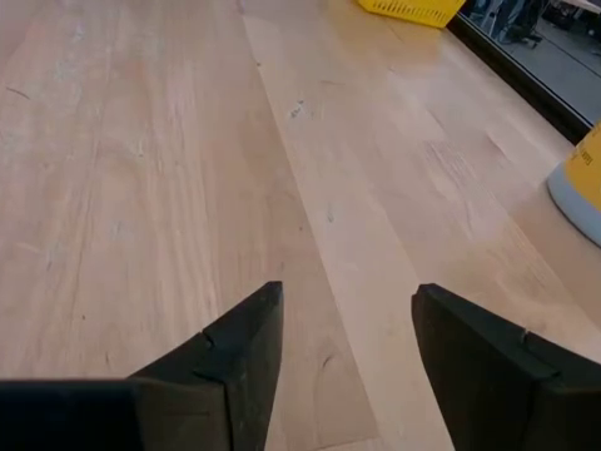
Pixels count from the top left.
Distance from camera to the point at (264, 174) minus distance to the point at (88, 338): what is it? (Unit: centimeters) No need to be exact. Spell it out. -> Eight centimetres
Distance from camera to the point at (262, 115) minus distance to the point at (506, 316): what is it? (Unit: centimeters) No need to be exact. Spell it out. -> Six centimetres
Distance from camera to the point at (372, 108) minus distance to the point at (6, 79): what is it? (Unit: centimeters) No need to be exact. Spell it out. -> Ten centimetres
